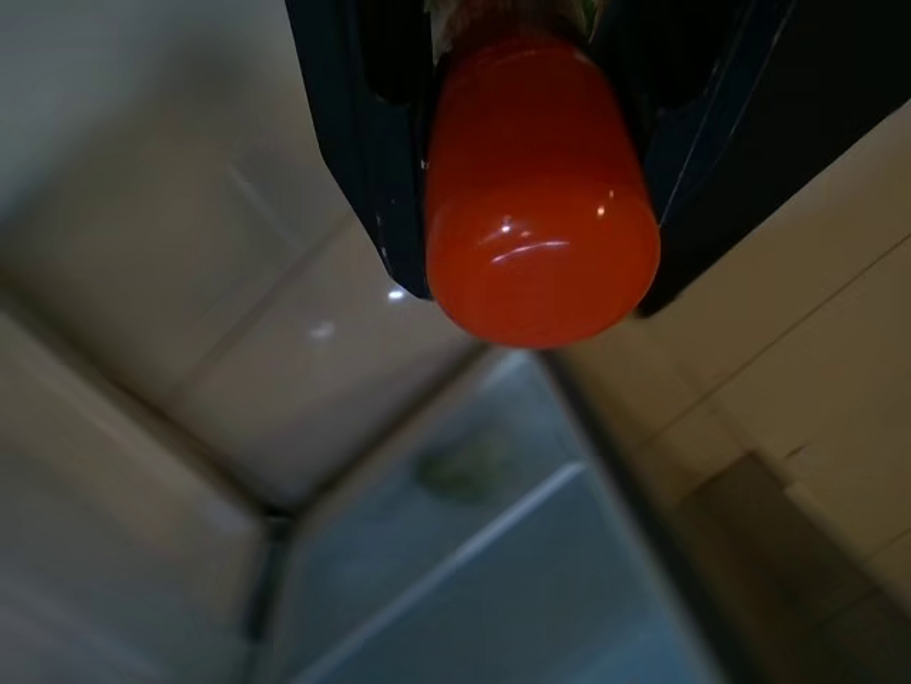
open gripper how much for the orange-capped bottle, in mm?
25
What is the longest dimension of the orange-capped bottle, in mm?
38
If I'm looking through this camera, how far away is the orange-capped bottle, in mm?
58
